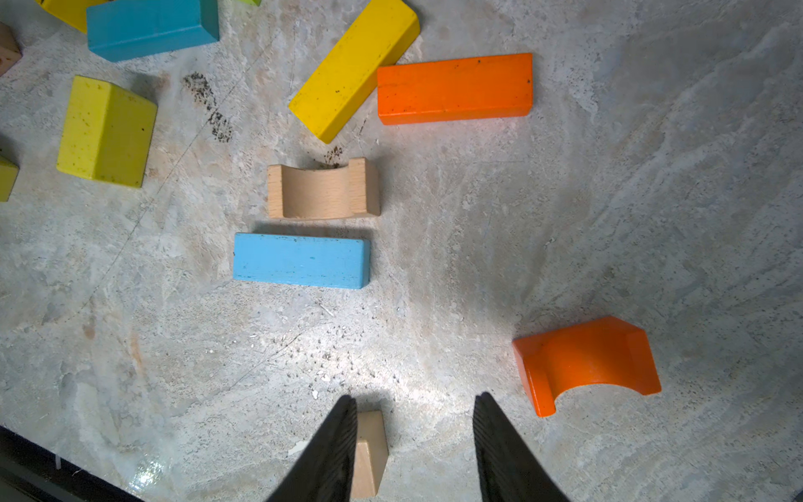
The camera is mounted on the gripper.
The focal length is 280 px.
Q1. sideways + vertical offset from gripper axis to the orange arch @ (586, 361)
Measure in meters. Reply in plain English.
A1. To line the gripper up with the orange arch @ (586, 361) in its own frame, it should move 0.10 m right and 0.03 m down.

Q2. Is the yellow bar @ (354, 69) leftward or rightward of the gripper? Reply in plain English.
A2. For alignment with the yellow bar @ (354, 69), the direction of travel is left.

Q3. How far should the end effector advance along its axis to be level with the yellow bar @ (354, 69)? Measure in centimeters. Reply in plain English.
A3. Along where the gripper points, the separation between its tips and the yellow bar @ (354, 69) is 14 cm.

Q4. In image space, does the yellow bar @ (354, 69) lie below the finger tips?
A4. No.

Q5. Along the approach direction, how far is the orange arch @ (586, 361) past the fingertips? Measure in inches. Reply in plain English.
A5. For the fingertips to be even with the orange arch @ (586, 361), the arm must advance 2 in.

